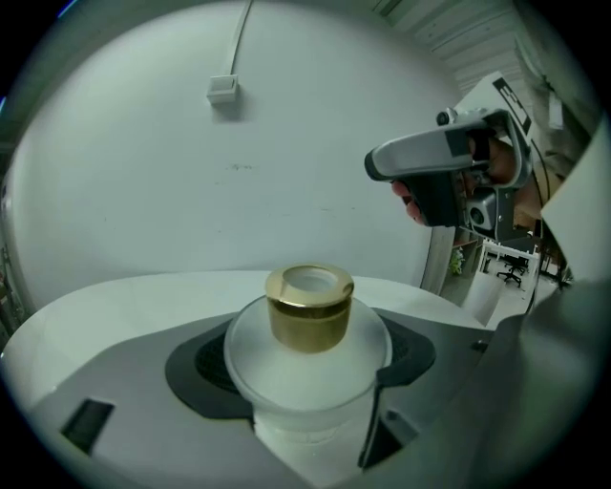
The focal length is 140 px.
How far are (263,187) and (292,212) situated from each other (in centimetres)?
11.9

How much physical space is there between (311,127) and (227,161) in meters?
0.288

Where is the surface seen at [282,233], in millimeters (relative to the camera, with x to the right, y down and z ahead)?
(-76, -31, 458)

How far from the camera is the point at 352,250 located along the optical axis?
541mm

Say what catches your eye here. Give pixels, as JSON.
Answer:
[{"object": "small container", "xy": [307, 354]}, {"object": "cable box", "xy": [222, 87]}, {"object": "gold collar", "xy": [307, 311]}]

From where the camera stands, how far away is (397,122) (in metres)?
0.470

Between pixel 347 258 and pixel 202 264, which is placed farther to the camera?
pixel 347 258

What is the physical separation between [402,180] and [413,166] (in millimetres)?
35

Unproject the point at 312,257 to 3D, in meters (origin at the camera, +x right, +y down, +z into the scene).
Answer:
(0.024, 0.050, 0.504)

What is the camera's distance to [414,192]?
0.113 metres

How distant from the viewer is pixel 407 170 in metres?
0.085

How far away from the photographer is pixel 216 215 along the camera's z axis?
0.394 metres

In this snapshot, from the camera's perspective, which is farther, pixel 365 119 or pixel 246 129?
pixel 365 119

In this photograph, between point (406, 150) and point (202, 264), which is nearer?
point (406, 150)

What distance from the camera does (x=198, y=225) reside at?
0.385 metres

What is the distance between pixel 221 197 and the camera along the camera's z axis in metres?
0.385

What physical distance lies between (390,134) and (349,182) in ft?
1.069

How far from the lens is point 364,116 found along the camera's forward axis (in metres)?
0.429
